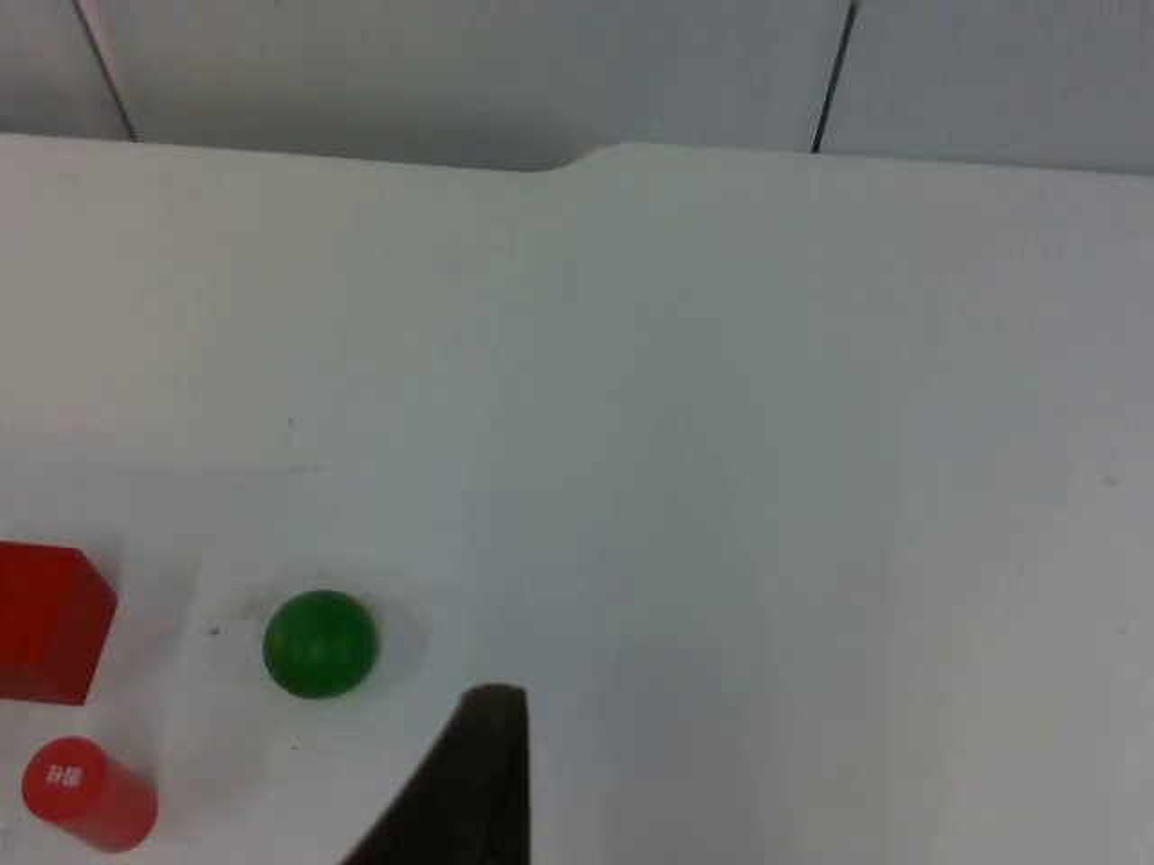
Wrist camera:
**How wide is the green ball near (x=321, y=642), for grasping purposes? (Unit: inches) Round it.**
2 inches.

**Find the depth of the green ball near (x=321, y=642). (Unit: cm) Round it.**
43 centimetres.

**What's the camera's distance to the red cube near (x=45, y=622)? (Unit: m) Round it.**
0.42 metres.

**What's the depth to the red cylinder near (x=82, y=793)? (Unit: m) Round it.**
0.38 metres.

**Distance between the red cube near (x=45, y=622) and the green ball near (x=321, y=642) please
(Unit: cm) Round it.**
10 centimetres.

